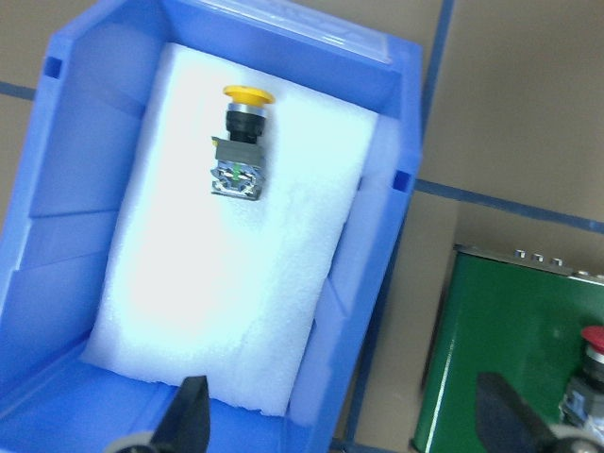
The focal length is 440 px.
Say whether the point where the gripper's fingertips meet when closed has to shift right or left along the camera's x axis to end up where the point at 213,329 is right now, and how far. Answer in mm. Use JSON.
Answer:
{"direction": "left", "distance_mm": 83}

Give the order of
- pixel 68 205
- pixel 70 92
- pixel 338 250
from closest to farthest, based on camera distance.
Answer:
1. pixel 70 92
2. pixel 68 205
3. pixel 338 250

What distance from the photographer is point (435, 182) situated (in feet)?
1.20

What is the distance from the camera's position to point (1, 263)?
0.25 m

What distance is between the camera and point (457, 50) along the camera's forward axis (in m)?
0.36

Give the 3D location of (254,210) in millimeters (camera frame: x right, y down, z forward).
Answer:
(-39, -13, 339)

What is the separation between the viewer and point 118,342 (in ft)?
1.14

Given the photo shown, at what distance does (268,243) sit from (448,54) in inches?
8.43

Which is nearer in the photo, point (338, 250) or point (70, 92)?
point (70, 92)

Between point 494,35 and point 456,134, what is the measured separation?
3.41 inches

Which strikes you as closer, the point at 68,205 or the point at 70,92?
the point at 70,92

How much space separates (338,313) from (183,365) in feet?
0.47

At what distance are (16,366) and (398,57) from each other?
0.33 metres

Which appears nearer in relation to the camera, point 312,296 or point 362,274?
point 362,274

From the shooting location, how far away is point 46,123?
0.801ft

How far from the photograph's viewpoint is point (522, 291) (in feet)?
1.10

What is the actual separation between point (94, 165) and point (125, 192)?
0.05m

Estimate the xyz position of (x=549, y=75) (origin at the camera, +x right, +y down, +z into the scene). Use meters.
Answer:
(0.205, -0.128, 0.364)

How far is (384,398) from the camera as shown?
0.38 m

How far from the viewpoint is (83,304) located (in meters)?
0.34

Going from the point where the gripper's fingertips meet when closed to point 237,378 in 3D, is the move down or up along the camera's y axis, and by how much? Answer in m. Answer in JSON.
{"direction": "down", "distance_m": 0.061}

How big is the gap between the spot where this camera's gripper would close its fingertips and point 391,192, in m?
0.12

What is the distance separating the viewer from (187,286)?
0.34 metres

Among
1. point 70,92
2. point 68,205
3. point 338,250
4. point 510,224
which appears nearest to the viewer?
point 70,92

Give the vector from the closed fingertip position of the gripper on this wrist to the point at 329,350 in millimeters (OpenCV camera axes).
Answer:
(3, 19, 112)

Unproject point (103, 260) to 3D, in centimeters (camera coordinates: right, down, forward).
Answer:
(-15.8, 2.6, 34.3)

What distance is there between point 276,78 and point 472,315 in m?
0.24
